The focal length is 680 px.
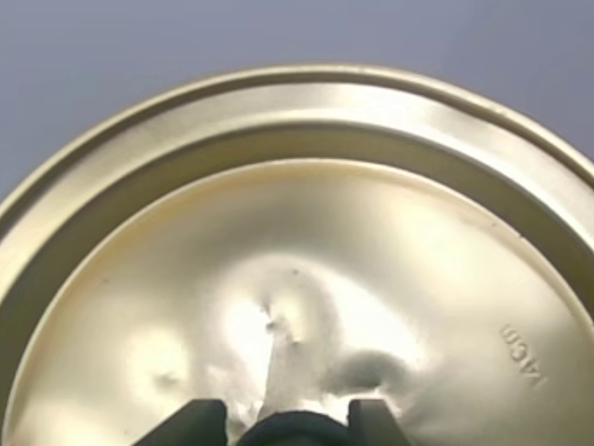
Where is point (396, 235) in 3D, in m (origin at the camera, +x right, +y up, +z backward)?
(0.022, -0.003, -0.147)

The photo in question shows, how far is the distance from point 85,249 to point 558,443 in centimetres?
11.2

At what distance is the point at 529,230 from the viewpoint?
14.0cm

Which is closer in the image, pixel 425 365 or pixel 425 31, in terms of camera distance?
pixel 425 365

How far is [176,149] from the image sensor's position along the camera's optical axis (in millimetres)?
151

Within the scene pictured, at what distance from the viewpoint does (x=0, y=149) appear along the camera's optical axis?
0.911 feet

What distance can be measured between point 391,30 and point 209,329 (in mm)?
218

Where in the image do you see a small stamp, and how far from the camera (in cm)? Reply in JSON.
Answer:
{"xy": [529, 355], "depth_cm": 13.8}

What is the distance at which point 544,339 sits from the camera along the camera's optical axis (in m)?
0.138

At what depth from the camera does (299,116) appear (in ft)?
0.485

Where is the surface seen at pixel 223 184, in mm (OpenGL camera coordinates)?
(-16, 9, -156)

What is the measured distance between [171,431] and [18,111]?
0.201 meters

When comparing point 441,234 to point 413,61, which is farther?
point 413,61

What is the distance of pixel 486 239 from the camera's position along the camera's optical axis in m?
0.144

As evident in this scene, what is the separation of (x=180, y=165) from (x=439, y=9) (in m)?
0.218

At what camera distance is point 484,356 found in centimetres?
13.9

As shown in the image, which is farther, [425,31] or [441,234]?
[425,31]

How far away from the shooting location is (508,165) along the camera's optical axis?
0.452ft
